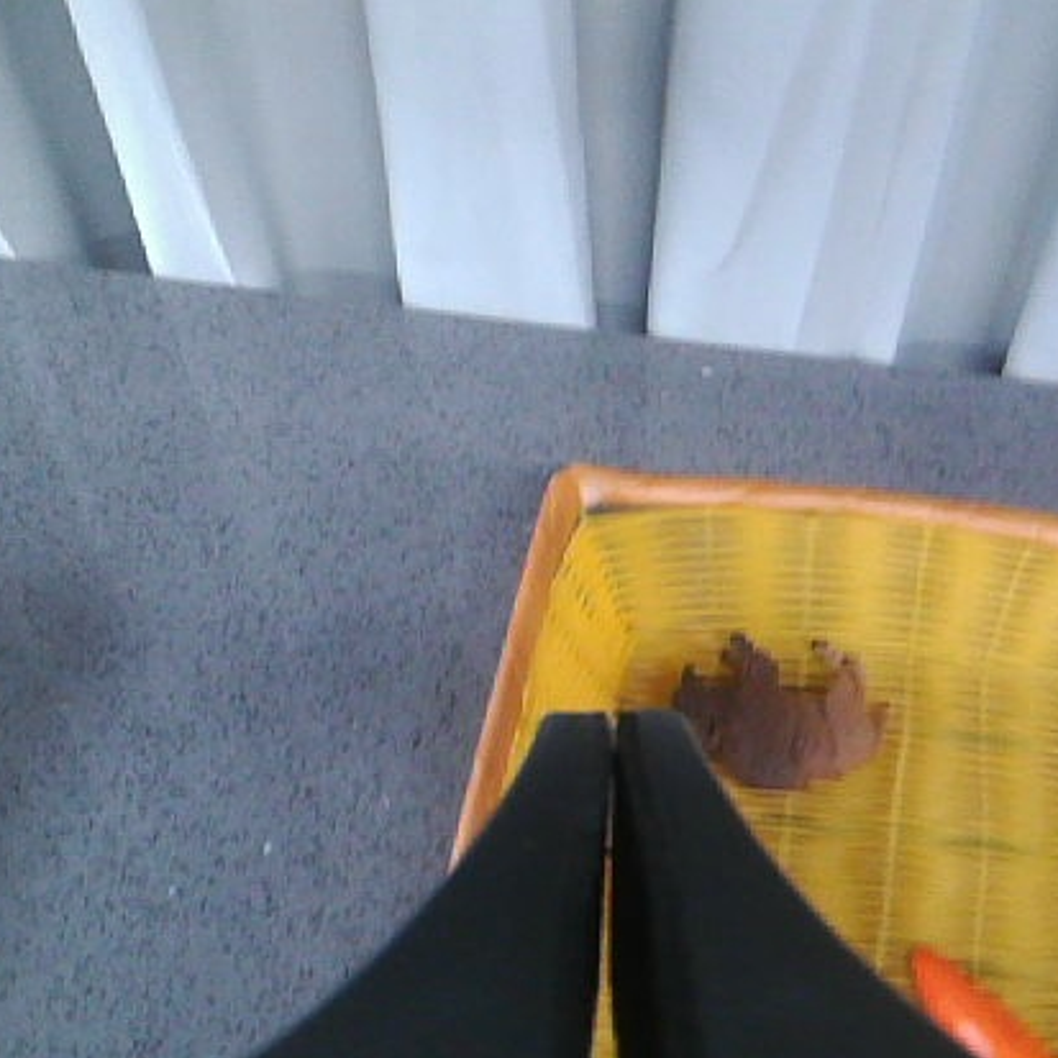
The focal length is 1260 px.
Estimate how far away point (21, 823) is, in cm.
47.9
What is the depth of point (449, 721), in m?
0.51
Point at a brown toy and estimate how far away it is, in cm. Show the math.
Location: (780, 713)
Edges: (735, 637), (828, 777)
Apparent size = sqrt((828 - 735)**2 + (777 - 637)**2) = 168 px
Physical size ~ 6.4 cm
Depth = focal length * physical size / apparent size = 1260 * 6.4 / 168 = 48.0 cm
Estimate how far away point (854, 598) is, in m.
0.51
